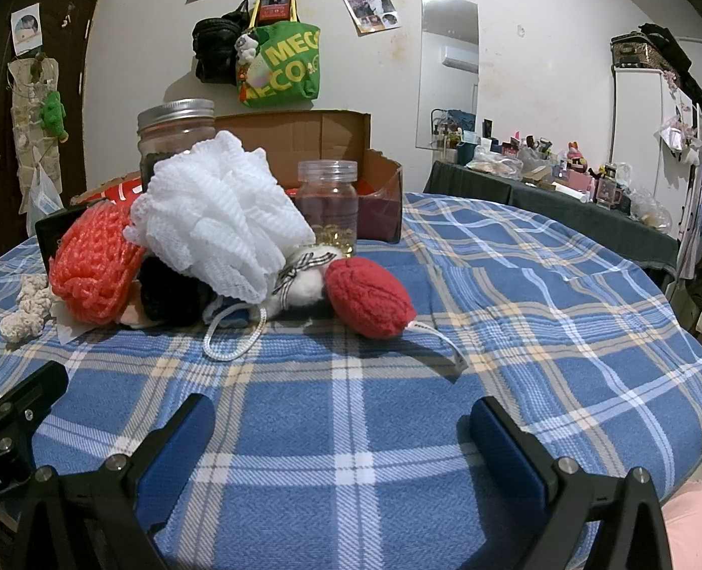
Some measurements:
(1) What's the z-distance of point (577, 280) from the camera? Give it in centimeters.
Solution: roughly 23.5 cm
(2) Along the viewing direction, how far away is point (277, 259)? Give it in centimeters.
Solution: roughly 14.4 cm
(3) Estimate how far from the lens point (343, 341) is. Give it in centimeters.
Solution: roughly 14.7 cm
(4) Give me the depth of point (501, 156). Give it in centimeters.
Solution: roughly 107.8 cm
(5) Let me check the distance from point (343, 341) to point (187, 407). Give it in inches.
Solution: roughly 3.2 in
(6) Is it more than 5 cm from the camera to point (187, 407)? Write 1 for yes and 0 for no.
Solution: 1
